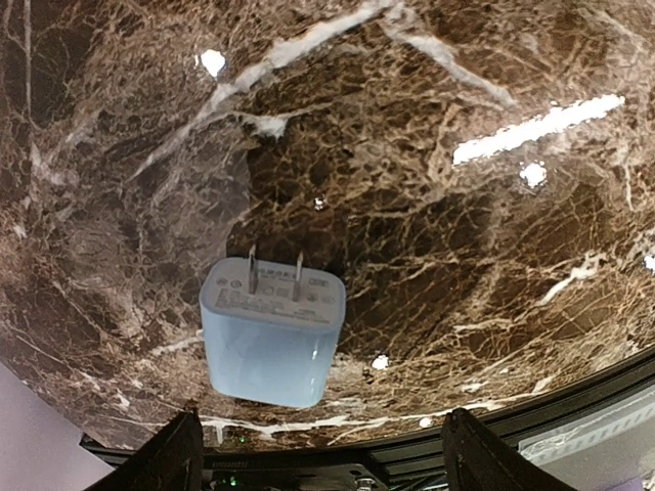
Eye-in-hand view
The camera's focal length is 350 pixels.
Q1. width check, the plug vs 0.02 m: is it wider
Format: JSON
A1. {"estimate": true}

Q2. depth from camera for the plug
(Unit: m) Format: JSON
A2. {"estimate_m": 0.093}

